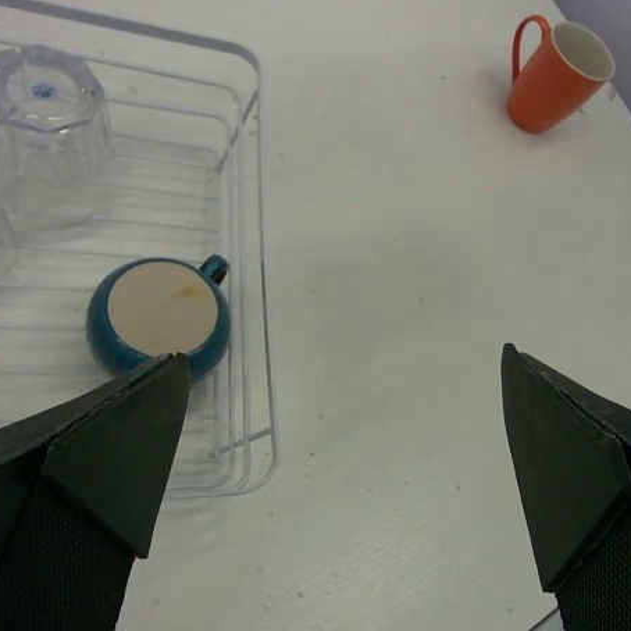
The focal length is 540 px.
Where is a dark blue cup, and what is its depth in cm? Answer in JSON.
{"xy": [159, 318], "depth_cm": 31.2}
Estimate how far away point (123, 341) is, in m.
0.299
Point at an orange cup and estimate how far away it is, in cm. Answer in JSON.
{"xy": [553, 75], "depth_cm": 57.5}
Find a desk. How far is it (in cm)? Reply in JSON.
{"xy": [444, 312], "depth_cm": 49.2}
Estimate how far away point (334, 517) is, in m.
0.385
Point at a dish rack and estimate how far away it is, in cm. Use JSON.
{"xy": [256, 241], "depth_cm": 45.4}
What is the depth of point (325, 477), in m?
0.394
